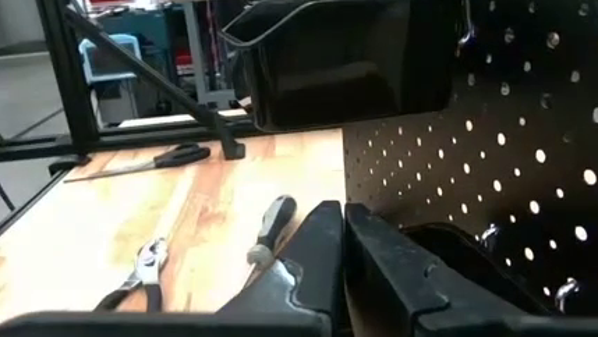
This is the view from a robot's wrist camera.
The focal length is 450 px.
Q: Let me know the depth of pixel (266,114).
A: 210 mm
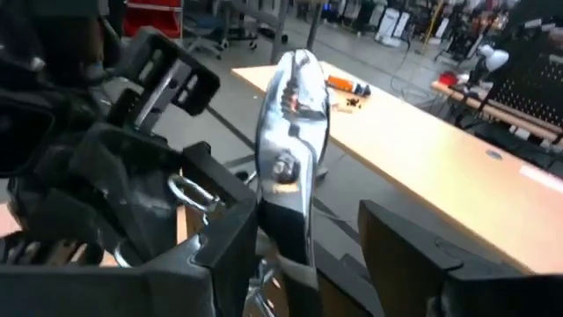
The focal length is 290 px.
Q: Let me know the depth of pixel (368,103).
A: 1390 mm
